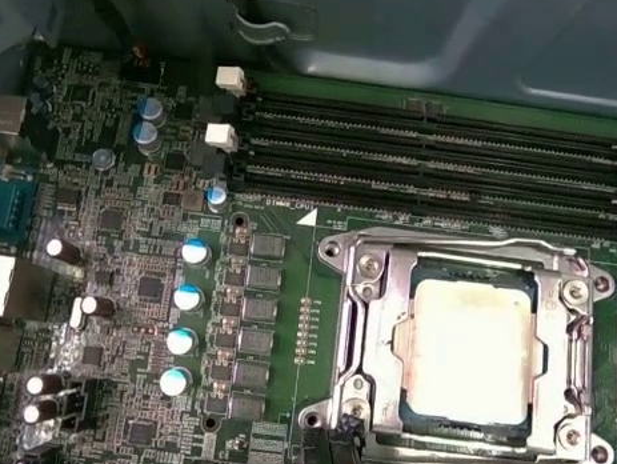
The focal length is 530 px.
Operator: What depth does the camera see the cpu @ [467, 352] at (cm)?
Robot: 17.0 cm
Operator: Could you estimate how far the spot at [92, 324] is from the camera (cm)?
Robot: 17.1 cm
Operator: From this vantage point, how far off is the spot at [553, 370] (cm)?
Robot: 17.1 cm
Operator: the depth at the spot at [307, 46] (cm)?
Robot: 18.5 cm
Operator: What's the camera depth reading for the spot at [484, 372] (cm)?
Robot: 16.9 cm
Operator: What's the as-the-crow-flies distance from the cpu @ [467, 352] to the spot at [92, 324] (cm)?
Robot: 12.2 cm
